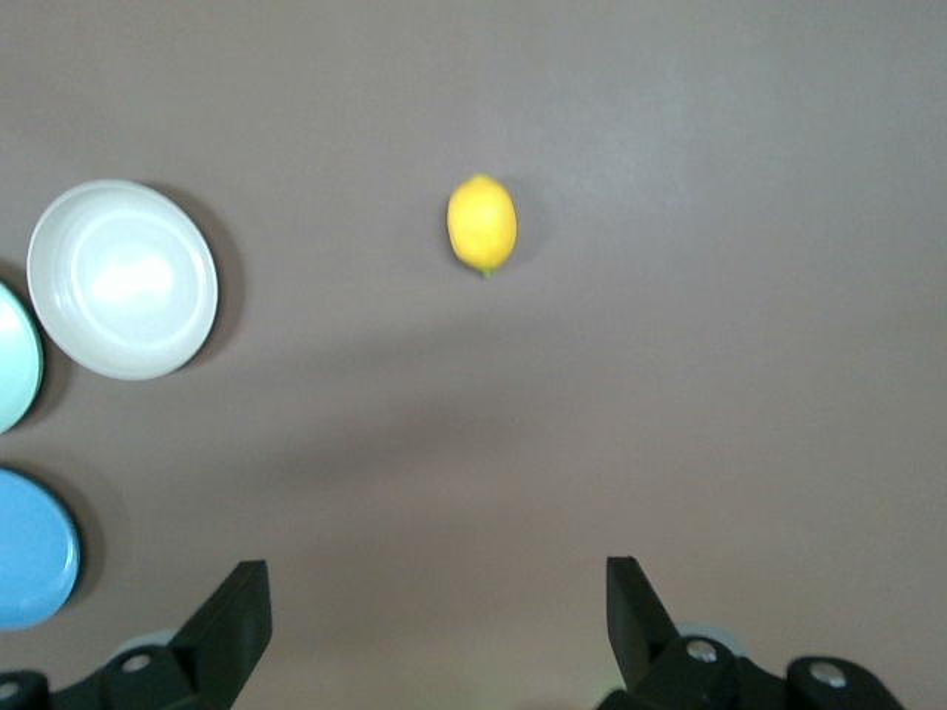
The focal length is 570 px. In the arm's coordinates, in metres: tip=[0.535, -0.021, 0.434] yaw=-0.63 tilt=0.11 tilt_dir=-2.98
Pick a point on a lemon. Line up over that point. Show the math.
Lemon: pixel (481, 215)
Where the gripper would land: (493, 334)
Error right in the image ≈ -0.008 m
Error up in the image ≈ 0.116 m
Image right, in the arm's axes = (cos(yaw), sin(yaw)) = (cos(-0.63), sin(-0.63)) = (0.808, -0.589)
Image up, in the arm's axes = (-sin(yaw), cos(yaw)) = (0.589, 0.808)
Move = error right · image right + error up · image up = -0.008 · (0.808, -0.589) + 0.116 · (0.589, 0.808) = (0.062, 0.098) m
Goal = tip + move = (0.535, -0.021) + (0.062, 0.098) = (0.597, 0.077) m
Distance to move = √(0.062² + 0.098²) = 0.116 m
Lined up to begin with (within 0.02 m)? 0.116 ≥ 0.02, so no
